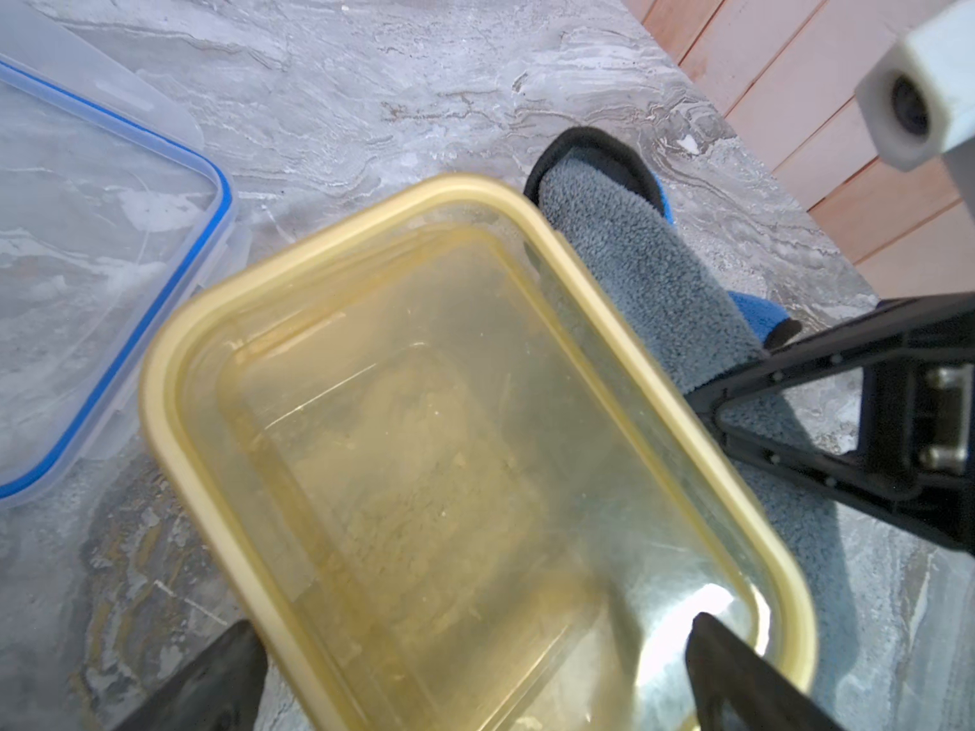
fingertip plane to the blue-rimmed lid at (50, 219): 11.7 centimeters
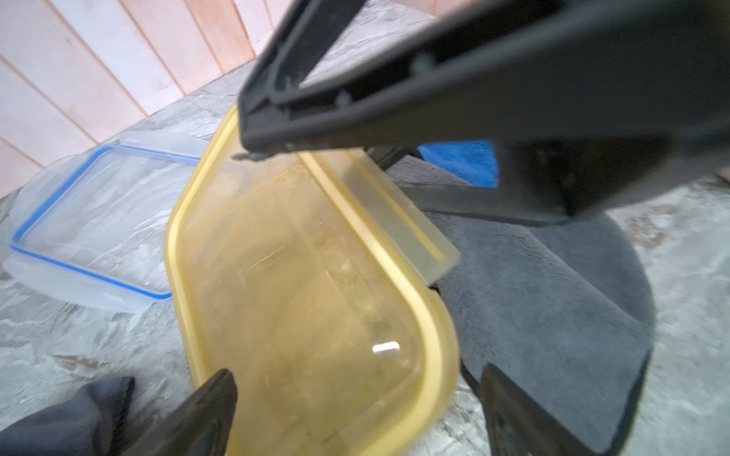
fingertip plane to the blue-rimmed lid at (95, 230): 18.4 centimeters
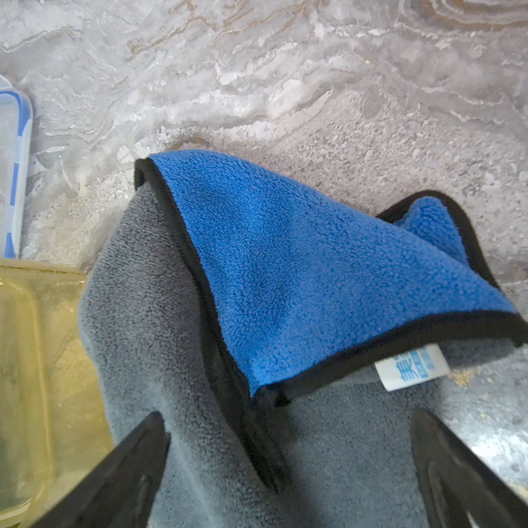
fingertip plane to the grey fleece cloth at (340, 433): 3.8 centimeters
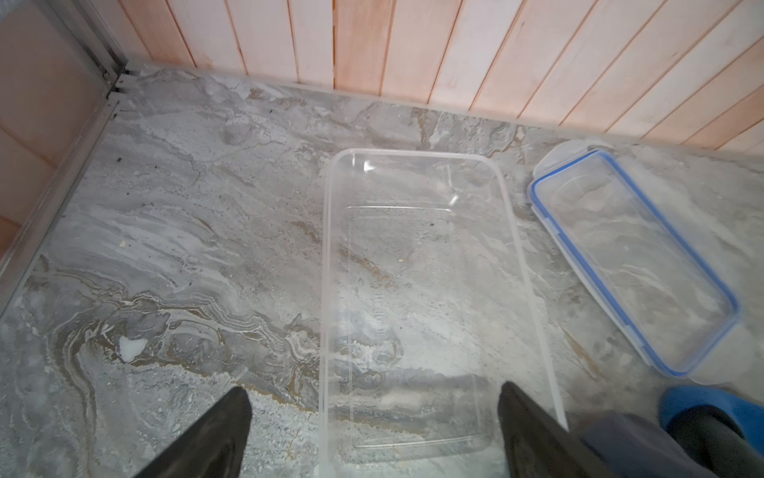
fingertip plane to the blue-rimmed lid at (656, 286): 18.7 centimeters
